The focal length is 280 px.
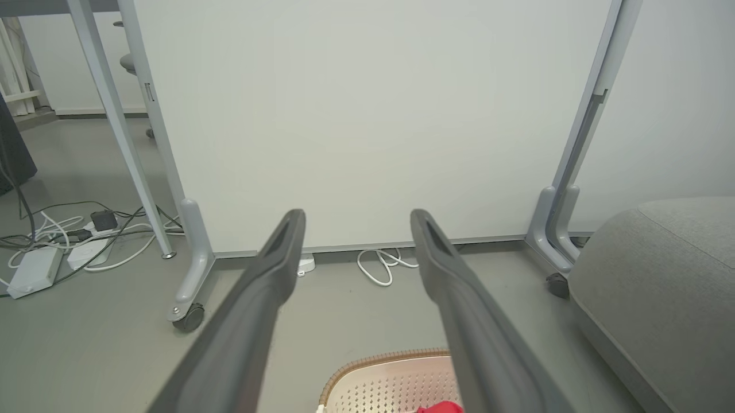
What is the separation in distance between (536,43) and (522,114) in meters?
0.15

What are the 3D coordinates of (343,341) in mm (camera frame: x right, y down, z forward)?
(-56, 320, 617)

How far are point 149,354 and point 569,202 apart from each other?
1121mm

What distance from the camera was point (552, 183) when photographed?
776 millimetres

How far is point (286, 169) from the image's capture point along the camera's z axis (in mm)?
662

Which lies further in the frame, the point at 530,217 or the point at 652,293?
the point at 530,217

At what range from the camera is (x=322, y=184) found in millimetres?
692

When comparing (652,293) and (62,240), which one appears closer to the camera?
(652,293)

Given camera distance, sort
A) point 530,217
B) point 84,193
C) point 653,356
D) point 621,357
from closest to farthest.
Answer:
1. point 653,356
2. point 621,357
3. point 530,217
4. point 84,193

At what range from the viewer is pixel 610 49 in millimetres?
621

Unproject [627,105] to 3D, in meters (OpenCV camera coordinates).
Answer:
(0.652, -0.232, 0.684)

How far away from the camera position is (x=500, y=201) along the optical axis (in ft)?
2.56

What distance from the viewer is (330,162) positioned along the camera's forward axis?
666mm

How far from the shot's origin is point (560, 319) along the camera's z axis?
0.68 meters

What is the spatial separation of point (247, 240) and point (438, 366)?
550 mm

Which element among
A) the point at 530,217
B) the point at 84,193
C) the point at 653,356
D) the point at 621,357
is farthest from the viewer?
the point at 84,193

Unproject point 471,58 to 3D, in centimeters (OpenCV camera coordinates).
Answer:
(22.0, -29.5, 59.4)

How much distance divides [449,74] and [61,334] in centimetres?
105.8

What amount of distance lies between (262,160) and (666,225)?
77.3 cm

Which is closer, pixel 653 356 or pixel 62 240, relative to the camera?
pixel 653 356

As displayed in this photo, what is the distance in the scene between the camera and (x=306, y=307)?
69.6 cm

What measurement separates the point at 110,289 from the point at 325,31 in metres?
0.85

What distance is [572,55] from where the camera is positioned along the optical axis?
615mm
